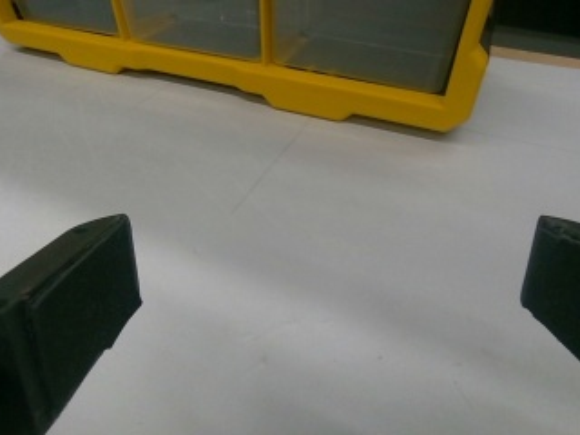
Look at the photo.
estimated 3D distance, the point at [91, 339] to the point at [158, 292] = 9.2 cm
estimated 3D distance, the point at [0, 220] to the point at [303, 169] = 15.4 cm
estimated 3D distance, the point at [258, 198] to the point at [512, 174] = 14.3 cm
farther object (the point at [158, 292] | the point at [258, 198]) = The point at [258, 198]
closer to viewer the point at [91, 339] vs the point at [512, 174] = The point at [91, 339]
depth to the point at [303, 169] = 22.4 cm
the point at [0, 220] z distance from camera = 19.1 cm
